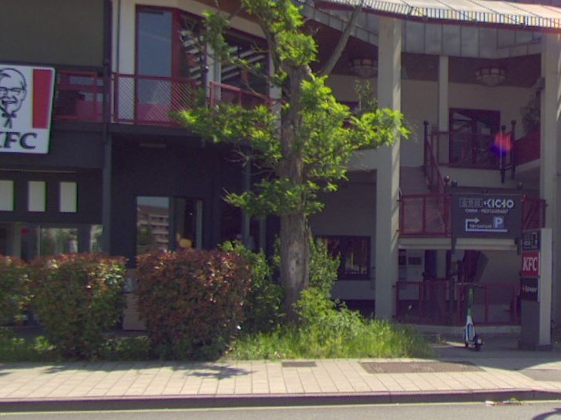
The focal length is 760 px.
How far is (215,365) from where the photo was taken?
10737 mm

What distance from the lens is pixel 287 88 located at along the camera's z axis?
1343 cm

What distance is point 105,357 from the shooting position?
37.9ft

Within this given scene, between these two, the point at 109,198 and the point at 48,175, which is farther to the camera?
the point at 48,175

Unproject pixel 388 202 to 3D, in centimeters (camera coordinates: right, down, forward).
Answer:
(246, -17, 1714)

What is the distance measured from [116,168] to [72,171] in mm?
854

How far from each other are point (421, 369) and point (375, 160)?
7867 mm

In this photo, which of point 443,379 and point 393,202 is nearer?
point 443,379

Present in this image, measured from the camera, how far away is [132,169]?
1723cm

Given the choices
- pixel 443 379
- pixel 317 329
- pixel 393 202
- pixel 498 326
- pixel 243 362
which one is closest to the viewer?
pixel 443 379

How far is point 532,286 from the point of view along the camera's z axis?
518 inches

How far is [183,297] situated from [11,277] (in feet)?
8.33

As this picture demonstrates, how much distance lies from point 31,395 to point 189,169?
9.20 m

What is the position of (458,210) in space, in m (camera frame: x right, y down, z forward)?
(3.83, -0.01, 16.15)

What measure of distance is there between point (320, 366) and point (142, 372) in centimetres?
231

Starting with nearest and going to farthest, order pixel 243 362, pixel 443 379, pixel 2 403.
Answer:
pixel 2 403 < pixel 443 379 < pixel 243 362

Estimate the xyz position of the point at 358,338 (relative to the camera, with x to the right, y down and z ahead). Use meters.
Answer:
(1.24, 1.94, 11.94)

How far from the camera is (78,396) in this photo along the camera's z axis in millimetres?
8791

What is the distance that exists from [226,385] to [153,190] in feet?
28.0

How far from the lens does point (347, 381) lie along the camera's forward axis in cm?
935

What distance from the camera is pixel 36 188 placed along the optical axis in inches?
676

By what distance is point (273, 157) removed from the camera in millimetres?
13199

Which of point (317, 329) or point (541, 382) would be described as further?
point (317, 329)
